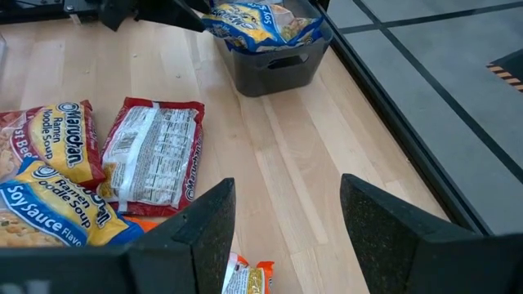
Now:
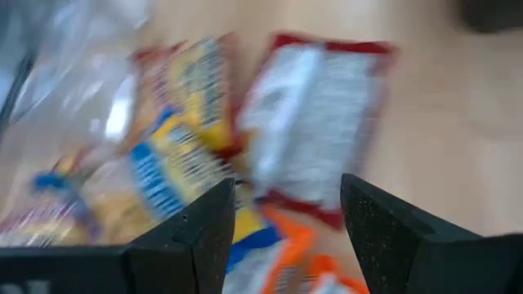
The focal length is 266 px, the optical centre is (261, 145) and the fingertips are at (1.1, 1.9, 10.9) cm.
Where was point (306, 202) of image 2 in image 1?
[158, 203]
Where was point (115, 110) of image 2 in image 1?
out of view
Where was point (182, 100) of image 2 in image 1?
[44, 148]
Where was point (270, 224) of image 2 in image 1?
[132, 224]
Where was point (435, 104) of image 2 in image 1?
[228, 135]
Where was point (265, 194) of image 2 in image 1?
[126, 205]
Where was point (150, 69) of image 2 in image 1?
[6, 128]
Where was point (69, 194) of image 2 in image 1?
out of view
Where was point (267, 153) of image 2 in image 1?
[123, 178]
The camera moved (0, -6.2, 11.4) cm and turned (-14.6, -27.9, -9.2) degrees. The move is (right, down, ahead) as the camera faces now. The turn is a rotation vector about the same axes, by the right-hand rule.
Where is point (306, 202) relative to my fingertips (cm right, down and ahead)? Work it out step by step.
Same point in image 1: (158, 203)
Lens distortion: small
Corrected for the turn = (158, 203) rotated by (14.6, 27.9, 9.2) degrees = (291, 126)
Parallax in y = 126 - 202 = -76 px
Pixels from centre = 126 - 145 = -19 px
Depth = (focal length * move down - pixels from centre * move ahead) / parallax = (266 * (-6.2) - (-19) * 11.4) / (-76) = (-1649.2 - (-216.6)) / (-76) = -1432.6 / (-76) = 18.8 cm
Right of the camera = (x - centre x) * depth / focal length = (306 - 261) * 18.8 / 266 = 3.2 cm
Down from the camera = (y - centre y) * depth / focal length = (202 - 145) * 18.8 / 266 = 4.0 cm
Offset = (right, down, depth) - fingertips = (3.2, 4.0, 18.8) - (1.1, 1.9, 10.9) = (2.1, 2.1, 7.9) cm
Is that point where the fingertips would close? no
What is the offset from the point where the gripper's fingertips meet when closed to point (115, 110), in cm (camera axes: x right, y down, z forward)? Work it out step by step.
Same point in image 1: out of view, so can't triangulate
Estimated depth: about 29.8 cm
Right of the camera = (x - centre x) * depth / focal length = (115 - 261) * 29.8 / 266 = -16.4 cm
Down from the camera = (y - centre y) * depth / focal length = (110 - 145) * 29.8 / 266 = -3.9 cm
Offset = (right, down, depth) - fingertips = (-16.4, -3.9, 29.8) - (1.1, 1.9, 10.9) = (-17.5, -5.8, 18.9) cm
Is that point where the fingertips would close? no
